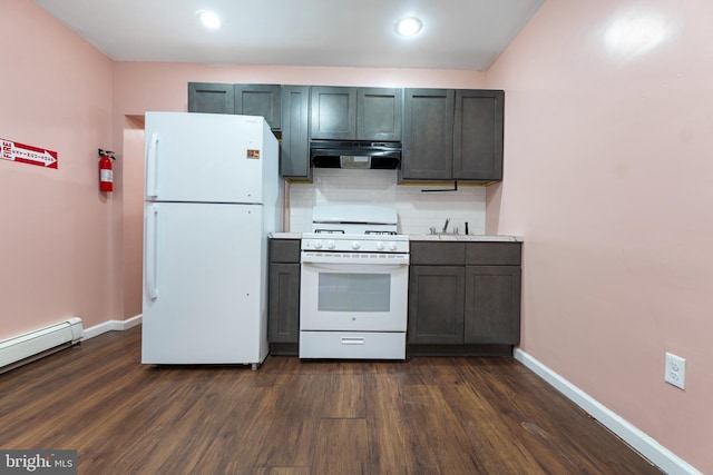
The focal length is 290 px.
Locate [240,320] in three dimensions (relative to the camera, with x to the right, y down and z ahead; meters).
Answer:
(-0.79, 0.57, 1.99)

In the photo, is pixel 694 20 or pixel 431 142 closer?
pixel 694 20

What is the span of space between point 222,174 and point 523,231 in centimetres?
223

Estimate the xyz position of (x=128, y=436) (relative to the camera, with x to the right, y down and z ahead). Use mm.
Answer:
(-1038, 908, 1334)

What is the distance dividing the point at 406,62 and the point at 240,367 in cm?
292

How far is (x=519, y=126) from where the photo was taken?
2.31 metres

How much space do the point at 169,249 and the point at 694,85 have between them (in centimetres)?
274

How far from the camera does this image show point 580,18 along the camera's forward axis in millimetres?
1680

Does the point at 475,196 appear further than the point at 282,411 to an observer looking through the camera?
Yes

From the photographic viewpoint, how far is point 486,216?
2.90 metres

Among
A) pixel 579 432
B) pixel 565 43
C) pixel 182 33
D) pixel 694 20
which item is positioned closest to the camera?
pixel 694 20

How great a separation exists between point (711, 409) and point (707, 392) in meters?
0.06

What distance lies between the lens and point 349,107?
2.53 metres

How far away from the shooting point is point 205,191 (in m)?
1.95

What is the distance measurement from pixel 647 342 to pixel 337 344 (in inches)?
66.9

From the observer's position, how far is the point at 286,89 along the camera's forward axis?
8.23ft

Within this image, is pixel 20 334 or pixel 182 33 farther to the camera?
pixel 182 33

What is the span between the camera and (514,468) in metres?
1.17

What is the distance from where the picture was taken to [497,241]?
226 centimetres

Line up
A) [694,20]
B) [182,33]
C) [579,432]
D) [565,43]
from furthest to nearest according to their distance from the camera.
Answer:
[182,33]
[565,43]
[579,432]
[694,20]

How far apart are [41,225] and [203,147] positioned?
1385mm

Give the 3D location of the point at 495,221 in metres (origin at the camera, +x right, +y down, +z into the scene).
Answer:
(1.29, -0.14, 2.72)

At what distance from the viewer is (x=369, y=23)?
7.27 feet
